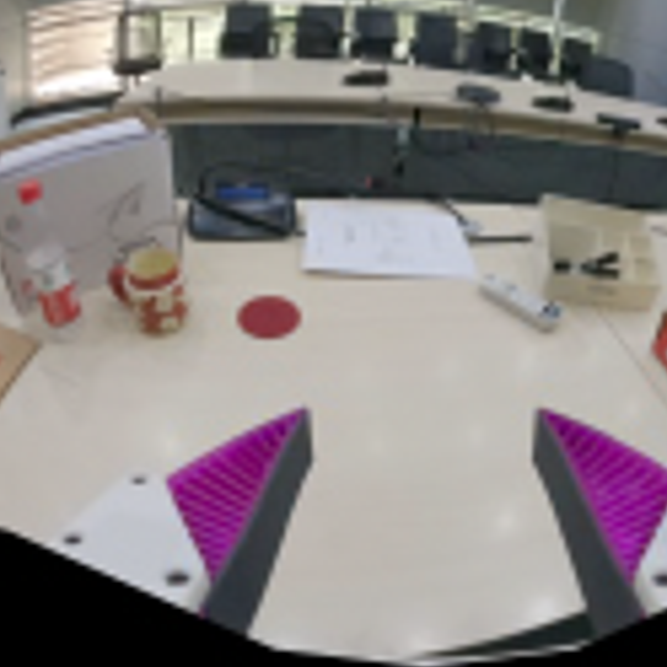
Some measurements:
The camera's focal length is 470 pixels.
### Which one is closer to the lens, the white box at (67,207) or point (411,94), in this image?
The white box at (67,207).

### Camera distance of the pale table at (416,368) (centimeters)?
60.5 centimeters.

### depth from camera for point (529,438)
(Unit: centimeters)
51.2 centimeters.

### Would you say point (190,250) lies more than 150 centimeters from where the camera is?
No.

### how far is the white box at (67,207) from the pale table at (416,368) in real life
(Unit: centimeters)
53.8 centimeters.

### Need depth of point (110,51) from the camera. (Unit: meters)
3.936 meters.

